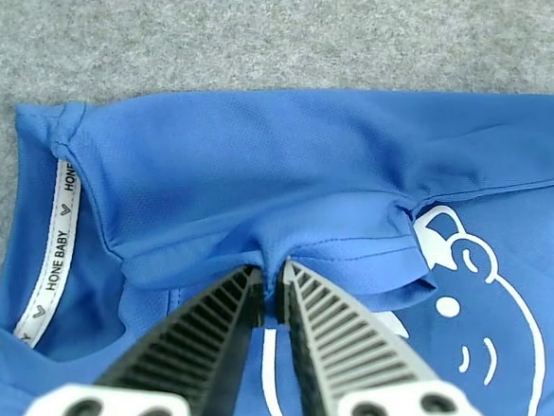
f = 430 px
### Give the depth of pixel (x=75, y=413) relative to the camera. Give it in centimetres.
7.2 cm

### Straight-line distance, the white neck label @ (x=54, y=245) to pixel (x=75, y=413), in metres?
0.117 m

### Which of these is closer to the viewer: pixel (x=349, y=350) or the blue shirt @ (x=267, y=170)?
Pixel (x=349, y=350)

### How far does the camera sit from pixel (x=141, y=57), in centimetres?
20.0 cm

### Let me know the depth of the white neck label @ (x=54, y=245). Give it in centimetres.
17.3 cm

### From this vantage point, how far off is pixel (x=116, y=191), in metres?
0.170 m

